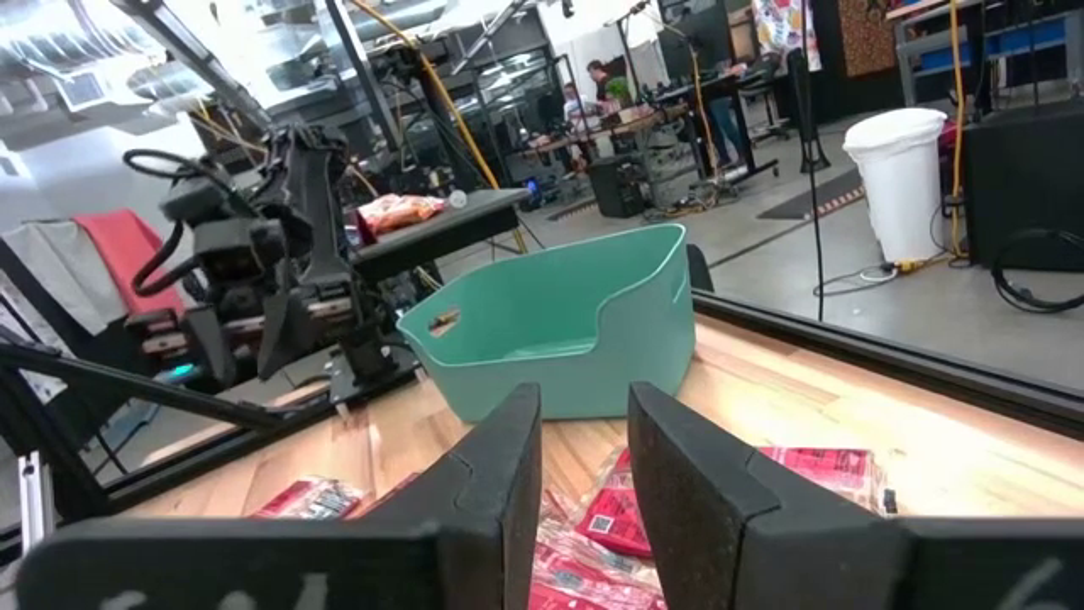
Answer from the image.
Confirm or deny: the basket is wider than 0.4 m. Answer yes or no. Answer: No.
What's the depth to the basket? Tell me briefly. Answer: Approximately 0.676 m.
